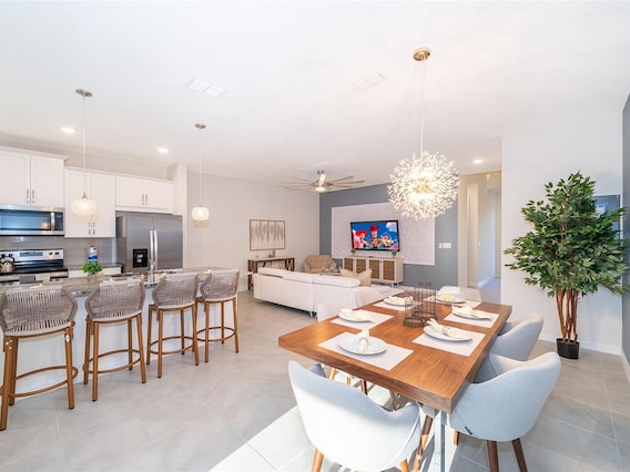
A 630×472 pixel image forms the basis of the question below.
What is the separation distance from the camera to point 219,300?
3.27m

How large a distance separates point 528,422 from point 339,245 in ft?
24.6

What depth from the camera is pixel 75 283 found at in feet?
9.09

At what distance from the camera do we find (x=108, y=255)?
16.2 feet

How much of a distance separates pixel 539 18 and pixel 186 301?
3.73 meters

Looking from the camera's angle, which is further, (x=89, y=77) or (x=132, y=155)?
(x=132, y=155)

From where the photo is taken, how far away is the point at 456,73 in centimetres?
259

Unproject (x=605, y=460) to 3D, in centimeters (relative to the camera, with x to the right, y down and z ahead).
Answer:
(183, 143, 193)

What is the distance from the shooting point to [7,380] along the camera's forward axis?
1.99 m

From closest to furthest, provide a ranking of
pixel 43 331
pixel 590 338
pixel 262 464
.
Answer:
pixel 262 464 < pixel 43 331 < pixel 590 338

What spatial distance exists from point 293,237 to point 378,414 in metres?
7.43

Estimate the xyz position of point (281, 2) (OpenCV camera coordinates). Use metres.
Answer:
(-0.21, -1.44, 1.75)

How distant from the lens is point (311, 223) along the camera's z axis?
359 inches

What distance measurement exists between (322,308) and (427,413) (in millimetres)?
1105

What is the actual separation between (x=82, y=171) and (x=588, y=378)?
699 centimetres

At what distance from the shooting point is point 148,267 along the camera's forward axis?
4838mm

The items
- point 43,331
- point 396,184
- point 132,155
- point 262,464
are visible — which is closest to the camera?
point 262,464

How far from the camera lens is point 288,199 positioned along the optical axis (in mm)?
8335

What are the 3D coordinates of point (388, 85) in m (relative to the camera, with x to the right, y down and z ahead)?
(0.69, -1.43, 2.75)

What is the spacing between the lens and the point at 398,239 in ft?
25.7

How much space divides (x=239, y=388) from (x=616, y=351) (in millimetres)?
4335

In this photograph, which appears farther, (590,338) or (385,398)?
(590,338)

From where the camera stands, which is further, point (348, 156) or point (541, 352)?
point (348, 156)
